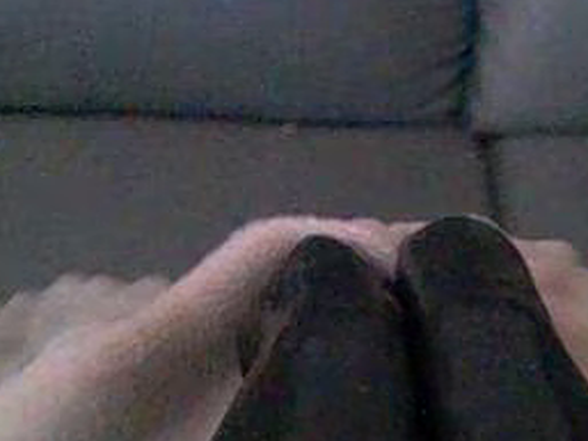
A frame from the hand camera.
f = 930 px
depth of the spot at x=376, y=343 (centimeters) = 7
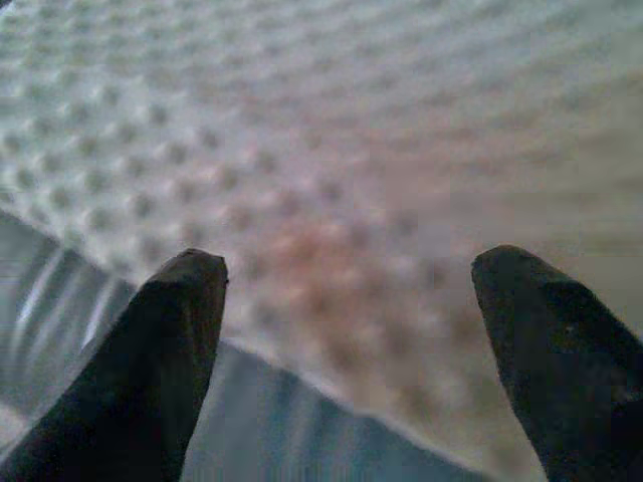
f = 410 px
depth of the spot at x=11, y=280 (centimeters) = 19
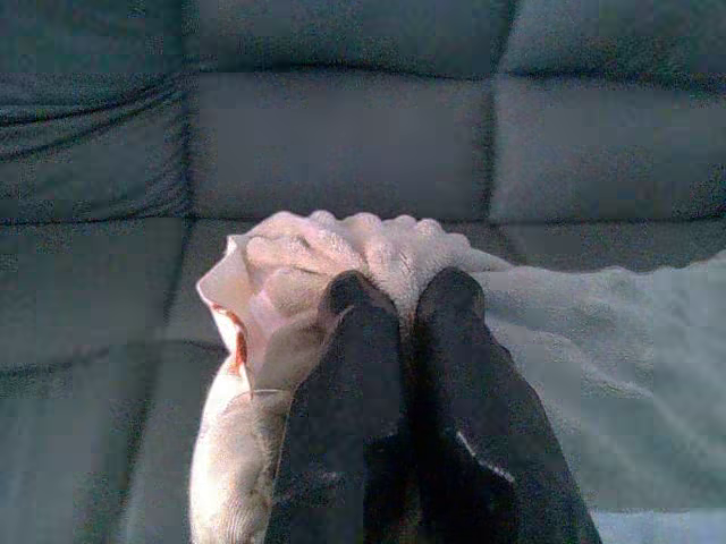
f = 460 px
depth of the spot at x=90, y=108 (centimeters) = 68
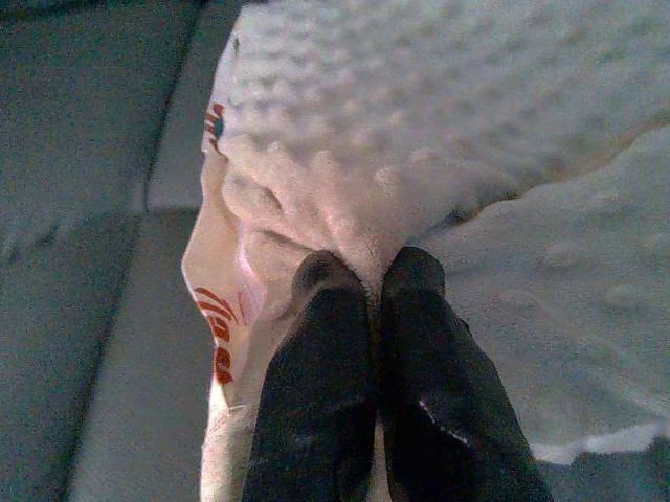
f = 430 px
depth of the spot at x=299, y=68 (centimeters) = 16
